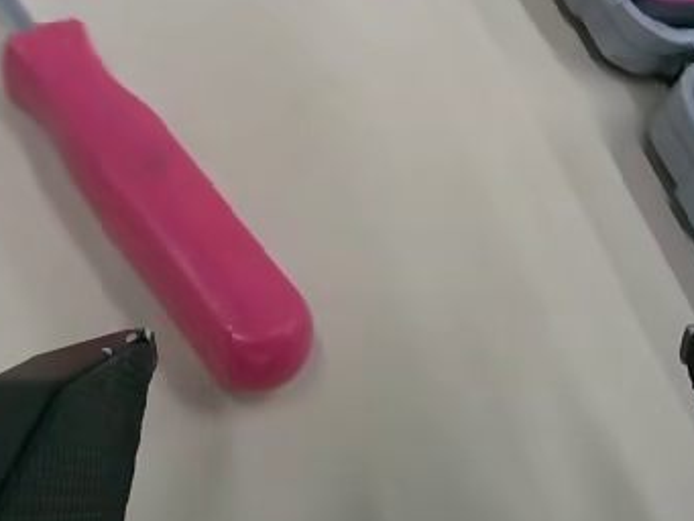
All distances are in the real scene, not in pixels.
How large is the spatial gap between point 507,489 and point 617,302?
57 mm

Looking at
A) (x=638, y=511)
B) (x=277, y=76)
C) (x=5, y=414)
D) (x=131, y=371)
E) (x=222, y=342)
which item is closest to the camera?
(x=5, y=414)

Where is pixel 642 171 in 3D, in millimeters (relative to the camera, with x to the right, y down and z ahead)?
(78, -24, 211)

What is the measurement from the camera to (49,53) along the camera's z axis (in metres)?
0.159

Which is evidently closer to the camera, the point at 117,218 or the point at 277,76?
the point at 117,218

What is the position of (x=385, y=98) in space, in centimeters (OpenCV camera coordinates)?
(1.0, -4.1, 20.1)

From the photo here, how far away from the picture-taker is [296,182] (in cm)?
18.1

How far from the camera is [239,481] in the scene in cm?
14.4

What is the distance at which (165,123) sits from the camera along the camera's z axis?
0.524 ft

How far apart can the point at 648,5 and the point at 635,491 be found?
0.135 metres

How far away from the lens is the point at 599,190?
20.4 centimetres

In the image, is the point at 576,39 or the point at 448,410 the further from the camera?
the point at 576,39

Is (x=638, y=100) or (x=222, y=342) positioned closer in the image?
(x=222, y=342)

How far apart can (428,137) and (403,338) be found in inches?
2.20

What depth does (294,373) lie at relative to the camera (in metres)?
0.149

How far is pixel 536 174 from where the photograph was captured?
0.201 m

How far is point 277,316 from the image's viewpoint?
0.472 ft

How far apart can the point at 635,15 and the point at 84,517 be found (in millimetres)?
197

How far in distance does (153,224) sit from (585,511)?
0.339 ft

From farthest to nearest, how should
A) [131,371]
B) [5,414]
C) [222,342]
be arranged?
[222,342] → [131,371] → [5,414]

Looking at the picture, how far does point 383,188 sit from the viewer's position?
0.187m

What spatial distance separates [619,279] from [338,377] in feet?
0.253

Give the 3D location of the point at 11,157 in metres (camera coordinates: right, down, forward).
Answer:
(-0.068, -0.021, 0.162)
